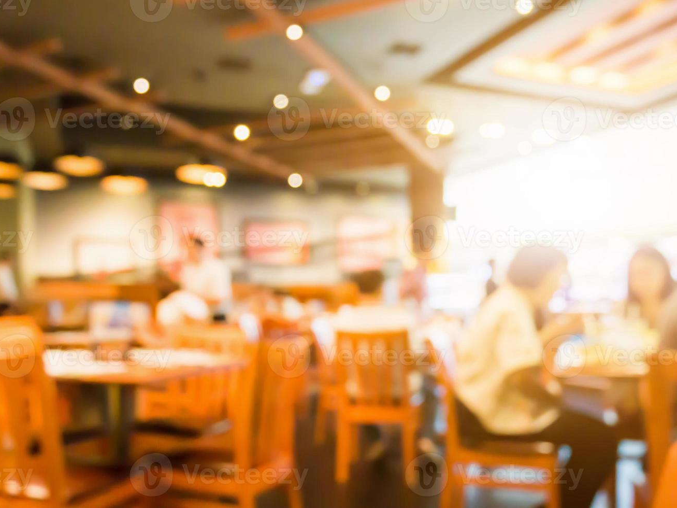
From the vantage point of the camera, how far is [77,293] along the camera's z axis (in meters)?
7.11

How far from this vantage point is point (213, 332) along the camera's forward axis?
3297 millimetres

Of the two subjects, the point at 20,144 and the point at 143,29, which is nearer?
the point at 143,29

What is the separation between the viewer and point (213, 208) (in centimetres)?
1156

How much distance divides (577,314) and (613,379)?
0.40 meters

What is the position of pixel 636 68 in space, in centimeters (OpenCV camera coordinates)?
(306, -190, 607)

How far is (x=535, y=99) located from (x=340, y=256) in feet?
24.3

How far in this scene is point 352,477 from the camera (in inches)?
139

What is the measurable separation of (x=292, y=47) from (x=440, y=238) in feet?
16.3

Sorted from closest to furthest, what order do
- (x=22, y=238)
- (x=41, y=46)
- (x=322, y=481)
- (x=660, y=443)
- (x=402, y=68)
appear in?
1. (x=660, y=443)
2. (x=322, y=481)
3. (x=41, y=46)
4. (x=402, y=68)
5. (x=22, y=238)

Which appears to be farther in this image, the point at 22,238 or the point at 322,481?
the point at 22,238

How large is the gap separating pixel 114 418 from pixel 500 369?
162 centimetres

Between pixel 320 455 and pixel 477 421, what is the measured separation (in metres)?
1.76

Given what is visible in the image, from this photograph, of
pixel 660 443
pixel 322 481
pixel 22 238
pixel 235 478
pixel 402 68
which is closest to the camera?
pixel 660 443

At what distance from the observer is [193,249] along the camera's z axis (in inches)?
214

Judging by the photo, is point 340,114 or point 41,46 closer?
point 41,46

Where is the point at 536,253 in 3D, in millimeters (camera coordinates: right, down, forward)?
(865, -3, 2578)

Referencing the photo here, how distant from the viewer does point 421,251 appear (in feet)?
34.2

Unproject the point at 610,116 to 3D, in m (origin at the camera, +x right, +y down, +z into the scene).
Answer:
(3.27, -1.65, 7.11)

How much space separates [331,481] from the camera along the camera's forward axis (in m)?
3.44

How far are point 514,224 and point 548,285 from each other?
292 cm

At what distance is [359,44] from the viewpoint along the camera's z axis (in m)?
5.64

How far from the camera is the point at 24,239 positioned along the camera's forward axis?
8.99m
